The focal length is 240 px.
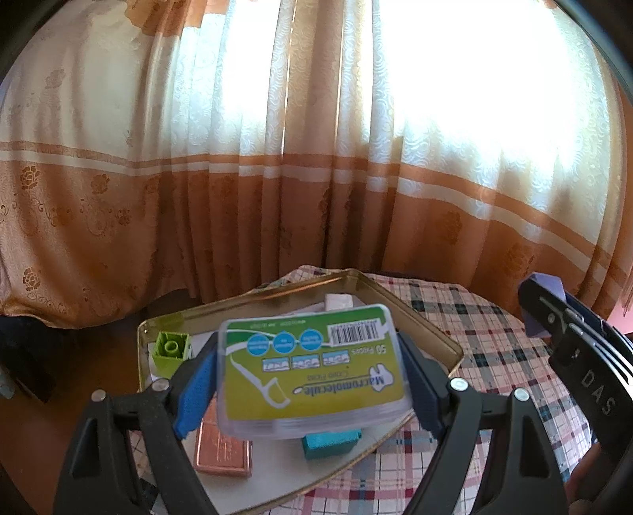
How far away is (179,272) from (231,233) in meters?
0.520

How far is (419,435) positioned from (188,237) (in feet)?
3.665

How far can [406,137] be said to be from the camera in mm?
407

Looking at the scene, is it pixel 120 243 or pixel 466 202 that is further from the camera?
pixel 120 243

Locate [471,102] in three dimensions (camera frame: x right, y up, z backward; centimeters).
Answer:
(33.6, 35.1, -32.4)

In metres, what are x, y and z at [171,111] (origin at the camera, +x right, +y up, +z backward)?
(-0.611, 0.708, -0.766)

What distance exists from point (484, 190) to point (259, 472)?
532mm

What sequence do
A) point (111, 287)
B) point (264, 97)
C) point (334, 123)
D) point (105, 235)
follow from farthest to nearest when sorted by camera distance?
point (111, 287) → point (105, 235) → point (264, 97) → point (334, 123)

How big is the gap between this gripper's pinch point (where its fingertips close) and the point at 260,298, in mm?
159

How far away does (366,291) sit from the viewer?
1.076 feet

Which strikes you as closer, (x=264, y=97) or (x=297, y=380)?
(x=297, y=380)

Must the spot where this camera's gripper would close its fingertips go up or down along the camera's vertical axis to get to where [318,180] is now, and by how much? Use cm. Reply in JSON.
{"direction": "up", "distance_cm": 24.5}

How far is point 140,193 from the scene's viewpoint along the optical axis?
82.8 centimetres

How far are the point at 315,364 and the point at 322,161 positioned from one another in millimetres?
514

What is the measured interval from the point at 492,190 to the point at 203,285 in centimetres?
115.1

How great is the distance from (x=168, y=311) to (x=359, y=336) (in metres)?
1.249

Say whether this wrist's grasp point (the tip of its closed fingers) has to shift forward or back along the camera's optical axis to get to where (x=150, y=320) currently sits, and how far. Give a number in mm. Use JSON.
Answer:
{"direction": "forward", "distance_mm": 73}

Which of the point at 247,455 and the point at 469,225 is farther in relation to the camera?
the point at 469,225

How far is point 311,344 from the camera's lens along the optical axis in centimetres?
9.4

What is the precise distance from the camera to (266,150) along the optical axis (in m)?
0.585

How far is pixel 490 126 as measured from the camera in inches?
12.29

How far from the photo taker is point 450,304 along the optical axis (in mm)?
351

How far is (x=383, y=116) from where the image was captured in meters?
0.423

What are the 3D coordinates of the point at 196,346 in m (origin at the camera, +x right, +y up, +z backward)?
(-0.124, -0.082, -0.234)

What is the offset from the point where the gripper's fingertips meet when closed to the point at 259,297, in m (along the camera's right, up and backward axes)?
(-0.058, 0.005, -0.147)

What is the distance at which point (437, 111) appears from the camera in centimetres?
37.6

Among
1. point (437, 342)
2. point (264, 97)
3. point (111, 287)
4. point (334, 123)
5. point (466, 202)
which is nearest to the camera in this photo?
point (437, 342)
